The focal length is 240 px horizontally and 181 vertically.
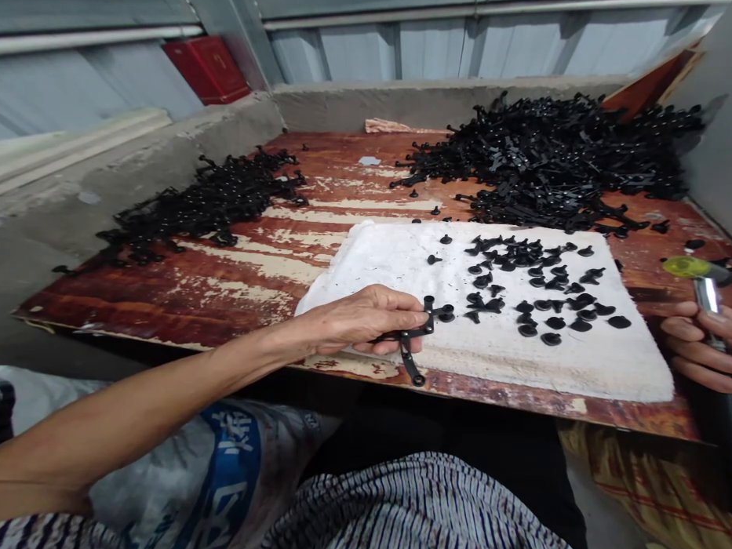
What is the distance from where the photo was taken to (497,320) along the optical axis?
23.6 cm

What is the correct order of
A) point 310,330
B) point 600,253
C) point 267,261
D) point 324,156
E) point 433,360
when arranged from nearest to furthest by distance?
1. point 310,330
2. point 433,360
3. point 600,253
4. point 267,261
5. point 324,156

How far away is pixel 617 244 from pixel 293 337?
43.7 cm

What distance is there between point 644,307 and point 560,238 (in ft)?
0.45

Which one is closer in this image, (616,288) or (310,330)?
(310,330)

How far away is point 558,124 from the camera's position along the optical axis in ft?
1.50

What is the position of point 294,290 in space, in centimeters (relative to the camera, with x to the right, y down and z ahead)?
(-9.0, 2.7, 33.2)

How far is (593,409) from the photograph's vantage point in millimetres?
184

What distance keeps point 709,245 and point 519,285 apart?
0.964 feet

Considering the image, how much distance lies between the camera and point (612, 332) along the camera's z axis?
0.20 meters

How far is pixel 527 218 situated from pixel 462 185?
0.591 ft

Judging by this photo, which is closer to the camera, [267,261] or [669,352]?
[669,352]

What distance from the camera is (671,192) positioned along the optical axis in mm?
352

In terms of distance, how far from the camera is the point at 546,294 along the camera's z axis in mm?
246

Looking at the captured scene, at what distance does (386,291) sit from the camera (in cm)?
21.3

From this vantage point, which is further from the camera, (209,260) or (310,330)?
(209,260)

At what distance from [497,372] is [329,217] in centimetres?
38.6

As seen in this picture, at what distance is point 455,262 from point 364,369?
0.628 feet

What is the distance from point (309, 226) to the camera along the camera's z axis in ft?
1.40

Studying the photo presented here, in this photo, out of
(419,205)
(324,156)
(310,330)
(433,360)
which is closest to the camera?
(310,330)

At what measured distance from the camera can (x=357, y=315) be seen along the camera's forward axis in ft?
0.60

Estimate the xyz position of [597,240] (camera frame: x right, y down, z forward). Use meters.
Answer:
(0.298, -0.059, 0.282)

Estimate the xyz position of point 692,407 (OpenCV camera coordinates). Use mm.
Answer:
(278, 150, 174)
